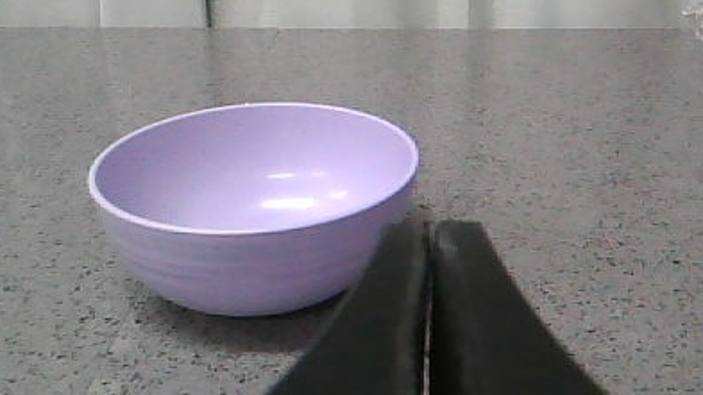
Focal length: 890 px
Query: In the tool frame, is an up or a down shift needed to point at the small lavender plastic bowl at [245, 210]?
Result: You'd move down.
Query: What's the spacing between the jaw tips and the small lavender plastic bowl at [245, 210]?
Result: About 309 mm straight-line.
